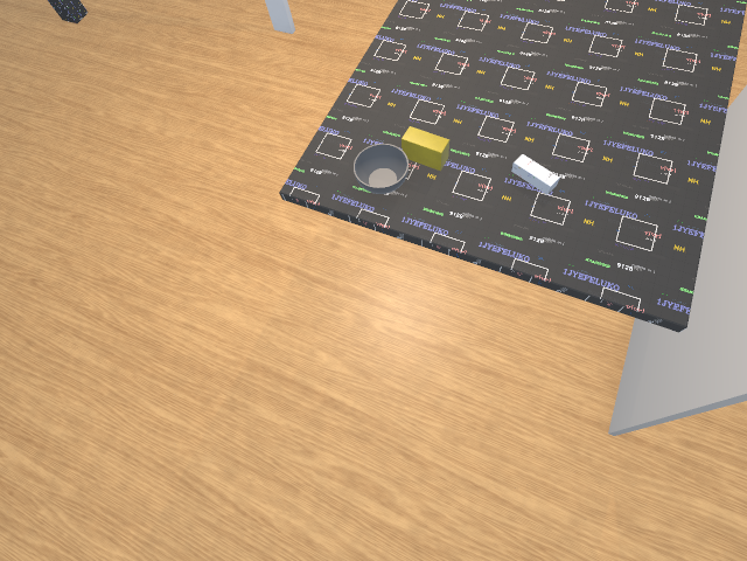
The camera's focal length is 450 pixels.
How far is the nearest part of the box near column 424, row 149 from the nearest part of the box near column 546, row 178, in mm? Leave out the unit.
135
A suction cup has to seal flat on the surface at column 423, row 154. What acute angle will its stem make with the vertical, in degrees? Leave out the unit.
90
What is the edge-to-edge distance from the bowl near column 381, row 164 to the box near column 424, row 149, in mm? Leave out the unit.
18
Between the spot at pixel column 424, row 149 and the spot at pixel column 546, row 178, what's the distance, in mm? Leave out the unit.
251
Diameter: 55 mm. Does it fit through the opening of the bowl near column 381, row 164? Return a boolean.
true
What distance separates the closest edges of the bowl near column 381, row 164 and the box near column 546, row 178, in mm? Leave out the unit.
214
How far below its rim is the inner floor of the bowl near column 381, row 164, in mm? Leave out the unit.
47
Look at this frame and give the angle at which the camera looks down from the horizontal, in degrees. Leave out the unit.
64
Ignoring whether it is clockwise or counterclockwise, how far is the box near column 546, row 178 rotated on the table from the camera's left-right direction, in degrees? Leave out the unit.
46
